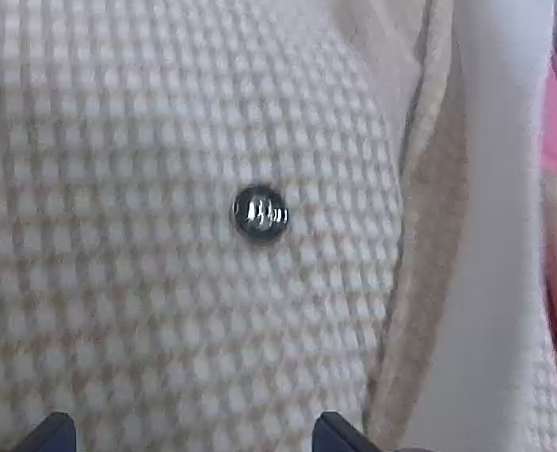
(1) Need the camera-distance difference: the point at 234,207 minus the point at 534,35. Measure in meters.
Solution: Looks like -0.145 m.
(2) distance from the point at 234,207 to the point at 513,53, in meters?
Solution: Estimated: 0.253 m.
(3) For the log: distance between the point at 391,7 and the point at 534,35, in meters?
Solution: Roughly 0.113 m.
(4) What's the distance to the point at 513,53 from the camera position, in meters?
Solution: 0.384 m or so.
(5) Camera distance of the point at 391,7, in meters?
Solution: It's about 0.401 m away.
